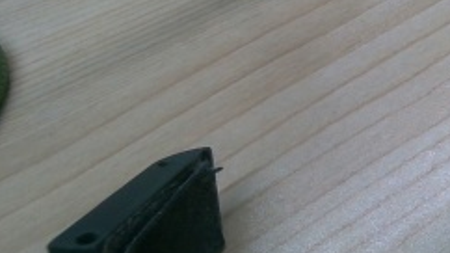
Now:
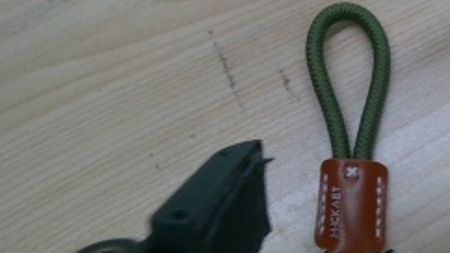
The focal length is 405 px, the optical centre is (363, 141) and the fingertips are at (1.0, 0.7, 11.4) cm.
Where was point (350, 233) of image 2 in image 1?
out of view
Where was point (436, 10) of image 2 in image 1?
[94, 30]
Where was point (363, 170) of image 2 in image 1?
out of view
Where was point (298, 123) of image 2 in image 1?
out of view
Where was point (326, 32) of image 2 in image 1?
out of view
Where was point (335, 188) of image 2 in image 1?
out of view
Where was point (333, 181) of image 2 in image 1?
out of view
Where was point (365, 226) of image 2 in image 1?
out of view
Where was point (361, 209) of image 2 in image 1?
out of view
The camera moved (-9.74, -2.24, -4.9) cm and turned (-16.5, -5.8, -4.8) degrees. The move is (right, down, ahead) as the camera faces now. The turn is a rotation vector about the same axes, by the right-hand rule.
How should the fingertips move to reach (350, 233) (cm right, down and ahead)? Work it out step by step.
Match in image 1: out of view, so can't triangulate
Depth ≈ 14.2 cm
Right of the camera = (x - centre x) · depth / focal length = (350 - 363) · 14.2 / 405 = -0.5 cm
Down from the camera = (y - centre y) · depth / focal length = (233 - 141) · 14.2 / 405 = 3.2 cm
Offset = (right, down, depth) - fingertips = (-0.5, 3.2, 14.2) - (1.0, 0.7, 11.4) = (-1.5, 2.5, 2.8) cm
Between the fingers? no
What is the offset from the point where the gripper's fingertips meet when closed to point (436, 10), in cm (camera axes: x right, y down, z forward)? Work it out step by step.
Match in image 1: (94, 30)
Lens distortion: small
Corrected for the turn = (94, 30) rotated by (16.5, 5.8, 4.8) degrees = (134, -122)
Shift in x = 134 - 436 = -302 px
Pixels from centre = 134 - 363 = -229 px
Depth = (focal length · move right - pixels from centre · move ahead) / shift = (405 · (-9.74) - (-229) · (-4.9)) / (-302) = (-3944.7 - 1122.1) / (-302) = -5066.8 / (-302) = 16.8 cm
Right of the camera = (x - centre x) · depth / focal length = (436 - 363) · 16.8 / 405 = 3.0 cm
Down from the camera = (y - centre y) · depth / focal length = (10 - 141) · 16.8 / 405 = -5.4 cm
Offset = (right, down, depth) - fingertips = (3.0, -5.4, 16.8) - (1.0, 0.7, 11.4) = (2.0, -6.1, 5.4) cm
Between the fingers? no
